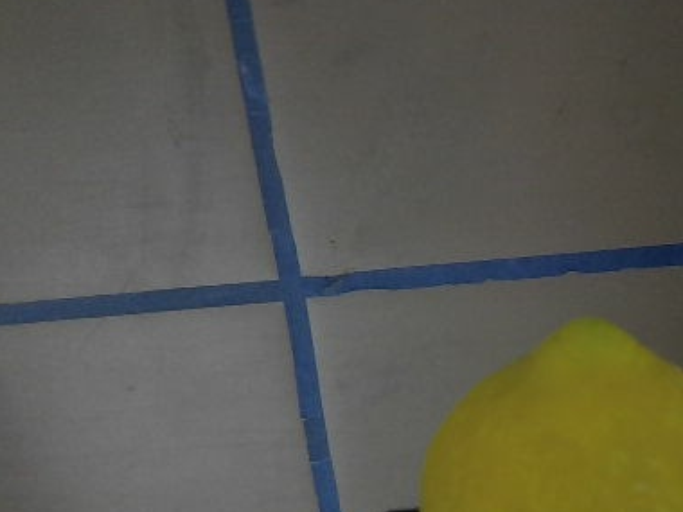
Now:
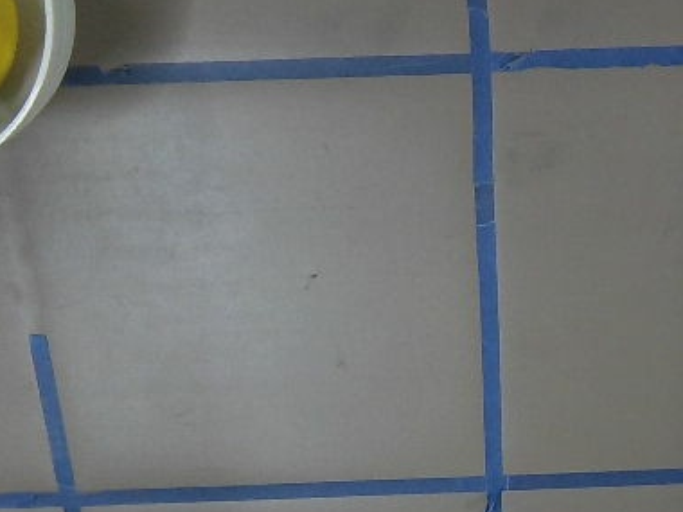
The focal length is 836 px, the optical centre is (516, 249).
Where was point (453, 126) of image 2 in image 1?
[269, 359]
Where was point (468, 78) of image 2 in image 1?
[279, 306]
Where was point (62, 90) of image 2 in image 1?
out of view
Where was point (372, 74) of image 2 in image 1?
[170, 308]
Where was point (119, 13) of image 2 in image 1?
out of view
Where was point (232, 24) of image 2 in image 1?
[6, 264]
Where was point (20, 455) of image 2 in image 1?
out of view
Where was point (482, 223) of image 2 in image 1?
[316, 460]
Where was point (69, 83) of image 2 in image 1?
out of view
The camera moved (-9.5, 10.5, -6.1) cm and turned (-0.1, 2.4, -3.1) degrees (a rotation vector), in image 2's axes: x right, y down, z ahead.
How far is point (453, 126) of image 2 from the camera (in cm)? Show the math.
Match in image 1: (269, 359)
Lens distortion: small
With the camera's turn undone = (269, 359) rotated by (0.1, -2.4, 3.1) degrees = (225, 344)
Shift in x = 225 - 453 = -228 px
Pixels from centre = 225 - 516 = -291 px
Depth = (focal length * move right - pixels from centre * move ahead) / shift = (836 * (-9.5) - (-291) * (-6.1)) / (-228) = (-7942 - 1775.1) / (-228) = -9717.1 / (-228) = 42.6 cm
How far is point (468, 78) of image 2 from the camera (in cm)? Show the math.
Match in image 1: (279, 306)
Lens distortion: small
With the camera's turn undone = (279, 306) rotated by (0.1, -2.4, 3.1) degrees = (238, 291)
Shift in x = 238 - 468 = -230 px
Pixels from centre = 238 - 516 = -278 px
Depth = (focal length * move right - pixels from centre * move ahead) / shift = (836 * (-9.5) - (-278) * (-6.1)) / (-230) = (-7942 - 1695.8) / (-230) = -9637.8 / (-230) = 41.9 cm
